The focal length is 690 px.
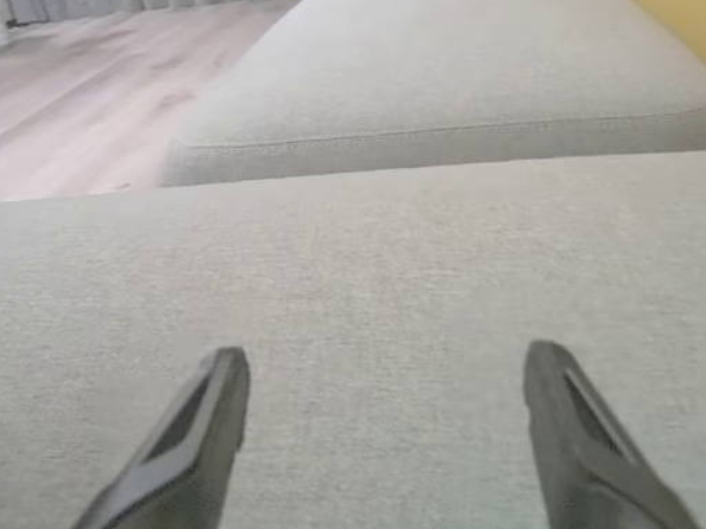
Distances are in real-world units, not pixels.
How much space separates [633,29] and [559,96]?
20.8 centimetres

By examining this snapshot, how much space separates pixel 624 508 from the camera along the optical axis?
0.074 metres

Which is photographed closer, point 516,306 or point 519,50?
point 516,306

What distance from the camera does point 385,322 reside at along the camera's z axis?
0.265 metres

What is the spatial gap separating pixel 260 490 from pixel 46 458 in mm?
77

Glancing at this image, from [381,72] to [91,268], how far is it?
43.4cm

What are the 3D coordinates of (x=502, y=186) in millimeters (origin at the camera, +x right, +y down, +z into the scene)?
(82, -43, 380)

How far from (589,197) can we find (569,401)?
28.1cm

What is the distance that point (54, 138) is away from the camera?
196.0cm

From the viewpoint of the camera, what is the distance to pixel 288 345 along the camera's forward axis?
0.849 ft

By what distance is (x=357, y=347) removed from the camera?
0.828 ft

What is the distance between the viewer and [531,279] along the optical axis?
0.923ft

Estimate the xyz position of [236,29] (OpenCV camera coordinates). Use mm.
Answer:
(-503, -1016, 3064)

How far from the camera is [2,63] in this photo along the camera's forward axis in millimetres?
3088

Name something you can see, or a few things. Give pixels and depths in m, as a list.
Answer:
- grey sofa seat (377,217): 0.354 m
- wood floor (84,89): 2.411 m

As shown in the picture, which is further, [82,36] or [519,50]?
[82,36]

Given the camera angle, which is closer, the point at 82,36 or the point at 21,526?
the point at 21,526

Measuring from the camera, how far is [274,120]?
665mm
